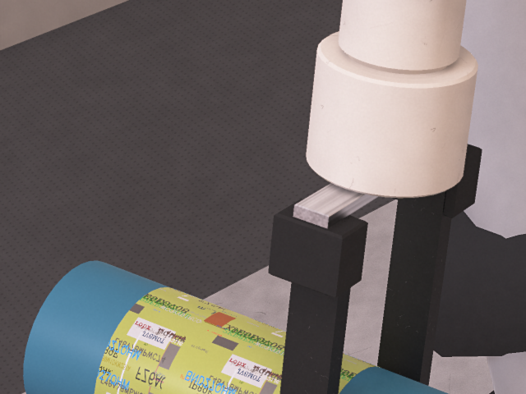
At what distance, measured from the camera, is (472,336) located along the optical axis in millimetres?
1243

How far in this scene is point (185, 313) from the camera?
3.171ft

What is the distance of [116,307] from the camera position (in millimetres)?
973

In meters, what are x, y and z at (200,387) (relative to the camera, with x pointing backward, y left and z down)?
(-0.940, 0.027, 0.082)

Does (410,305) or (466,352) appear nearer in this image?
(410,305)

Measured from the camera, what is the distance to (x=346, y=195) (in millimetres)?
859

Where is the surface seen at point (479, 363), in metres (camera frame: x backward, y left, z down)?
(-1.463, -0.146, 0.112)

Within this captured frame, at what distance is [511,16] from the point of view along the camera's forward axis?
3.820 feet

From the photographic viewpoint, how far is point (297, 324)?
2.880 feet

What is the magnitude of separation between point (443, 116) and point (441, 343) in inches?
16.60

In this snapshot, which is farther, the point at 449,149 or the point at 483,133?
the point at 483,133

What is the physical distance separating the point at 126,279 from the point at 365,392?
5.36 inches

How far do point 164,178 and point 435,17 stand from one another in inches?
106.98

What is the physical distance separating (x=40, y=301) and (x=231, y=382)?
241.9cm

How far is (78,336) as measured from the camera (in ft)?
3.183

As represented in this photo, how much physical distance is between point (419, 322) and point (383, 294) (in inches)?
23.83

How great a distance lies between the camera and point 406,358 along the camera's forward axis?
96.1 centimetres

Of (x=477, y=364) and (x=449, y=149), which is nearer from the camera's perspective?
(x=449, y=149)

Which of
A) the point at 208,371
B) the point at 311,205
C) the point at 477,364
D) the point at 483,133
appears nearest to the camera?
the point at 311,205

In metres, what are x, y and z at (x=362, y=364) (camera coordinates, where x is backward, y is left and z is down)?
(-0.941, -0.043, 0.072)

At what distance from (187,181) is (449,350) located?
2.270m

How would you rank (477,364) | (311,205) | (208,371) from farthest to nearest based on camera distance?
(477,364) → (208,371) → (311,205)

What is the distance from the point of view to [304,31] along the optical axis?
384.9cm
